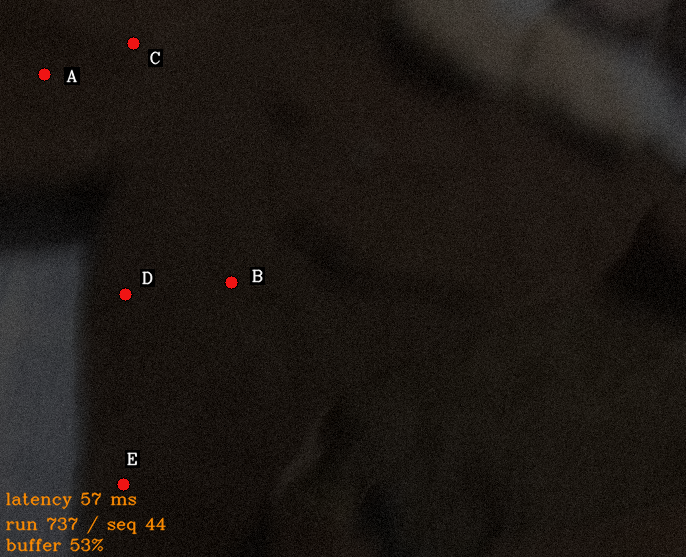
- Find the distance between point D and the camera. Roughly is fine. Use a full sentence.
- Along the camera's viewing axis, point D is 24 cm out.
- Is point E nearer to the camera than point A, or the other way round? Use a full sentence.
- In the depth comparison of point A and point E, the closer one is point E.
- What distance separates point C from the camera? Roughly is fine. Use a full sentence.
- Measured from the camera, point C is 32 cm away.
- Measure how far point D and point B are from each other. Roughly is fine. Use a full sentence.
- Measured in 3D, the distance from point D to point B is 5 cm.
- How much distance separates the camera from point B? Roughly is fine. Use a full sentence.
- Point B sits 27 cm from the camera.
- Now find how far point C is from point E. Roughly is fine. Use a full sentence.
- The vector from point E to point C has a length of 23 cm.
